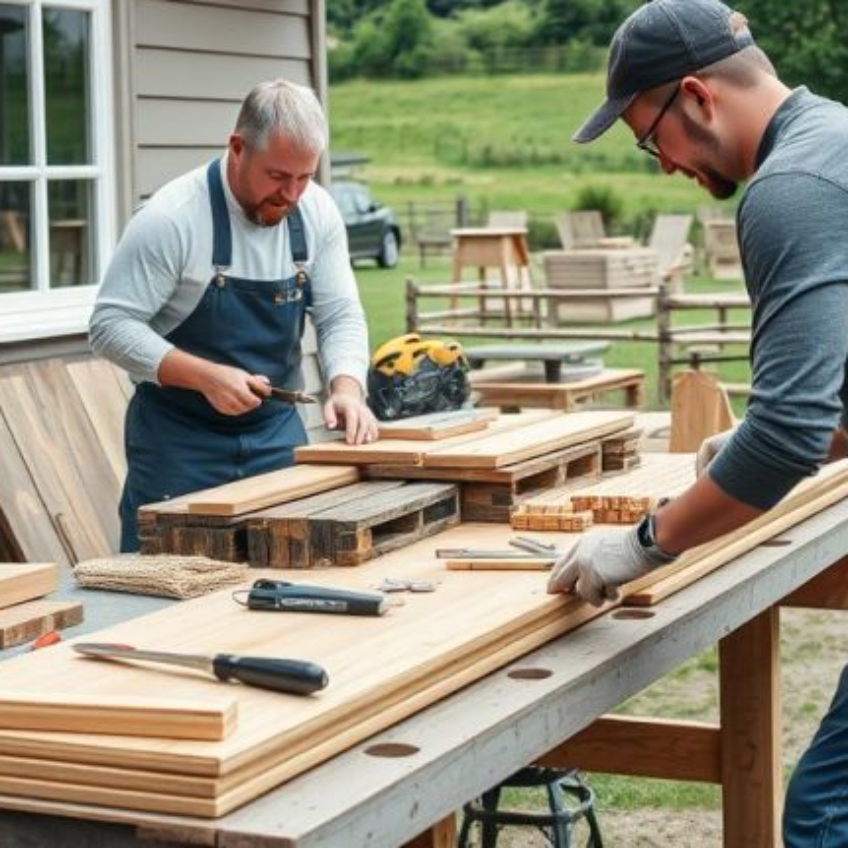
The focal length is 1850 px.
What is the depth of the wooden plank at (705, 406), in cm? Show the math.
Edge pixels: (693, 369), (693, 452)
Physical size across the line of sight ≈ 21.9 cm
Size in the image = 452 - 369 = 83 px
Distance from the camera = focal length × physical size / size in the image = 1850 × 21.9 / 83 = 488.1 cm
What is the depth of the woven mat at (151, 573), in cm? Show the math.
Edge pixels: (73, 567), (253, 579)
Physical size across the line of sight ≈ 33.2 cm
Size in the image = √((253 - 73)² + (579 - 567)²) = 180 px
Distance from the camera = focal length × physical size / size in the image = 1850 × 33.2 / 180 = 341.2 cm
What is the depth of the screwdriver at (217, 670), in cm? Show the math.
Edge pixels: (72, 646), (329, 683)
Physical size across the line of sight ≈ 35.0 cm
Size in the image = √((329 - 72)² + (683 - 646)²) = 260 px
Distance from the camera = focal length × physical size / size in the image = 1850 × 35.0 / 260 = 249.0 cm
